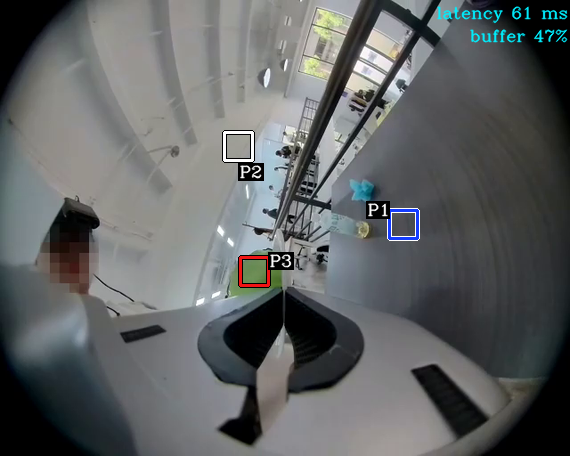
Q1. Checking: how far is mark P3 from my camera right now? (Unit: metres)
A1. 0.118 meters

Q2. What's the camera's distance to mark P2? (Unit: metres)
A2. 3.104 meters

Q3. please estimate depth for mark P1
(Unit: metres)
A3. 0.284 meters

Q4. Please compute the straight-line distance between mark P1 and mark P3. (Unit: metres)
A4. 0.374 meters

